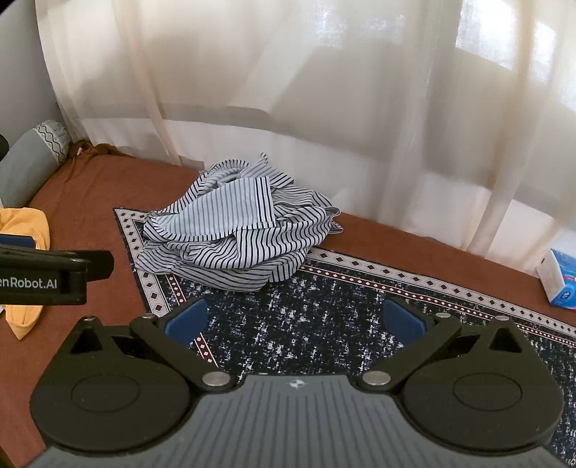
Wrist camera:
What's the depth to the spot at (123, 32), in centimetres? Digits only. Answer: 36.5
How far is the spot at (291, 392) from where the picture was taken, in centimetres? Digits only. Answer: 5.2
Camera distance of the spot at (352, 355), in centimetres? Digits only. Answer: 29.0
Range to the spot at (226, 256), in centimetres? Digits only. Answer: 33.9
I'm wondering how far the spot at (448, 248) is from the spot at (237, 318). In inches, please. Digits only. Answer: 14.3
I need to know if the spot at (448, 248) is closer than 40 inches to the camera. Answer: yes
